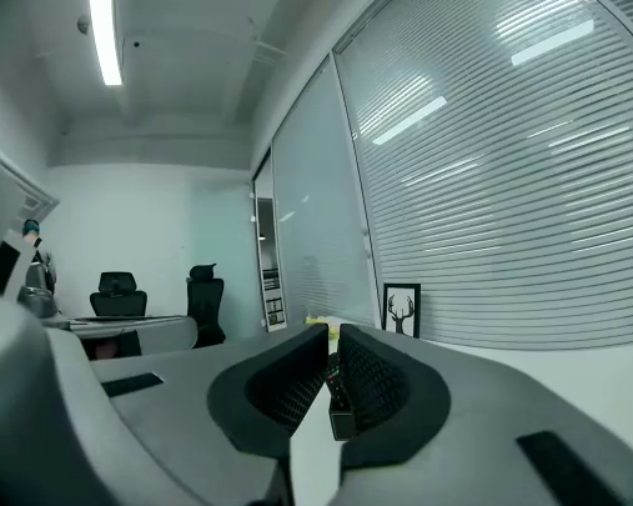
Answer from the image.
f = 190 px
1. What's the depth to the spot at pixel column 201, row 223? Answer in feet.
around 7.7 feet
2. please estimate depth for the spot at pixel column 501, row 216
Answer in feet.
around 1.2 feet
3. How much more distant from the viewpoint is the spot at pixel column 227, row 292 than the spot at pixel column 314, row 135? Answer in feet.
around 4.4 feet
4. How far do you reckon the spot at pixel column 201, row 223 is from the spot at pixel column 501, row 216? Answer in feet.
around 9.4 feet
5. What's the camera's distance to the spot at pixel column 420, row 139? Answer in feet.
around 1.8 feet
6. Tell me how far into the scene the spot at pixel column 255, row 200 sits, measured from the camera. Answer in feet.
around 8.8 feet
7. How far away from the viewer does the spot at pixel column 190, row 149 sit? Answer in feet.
around 7.4 feet
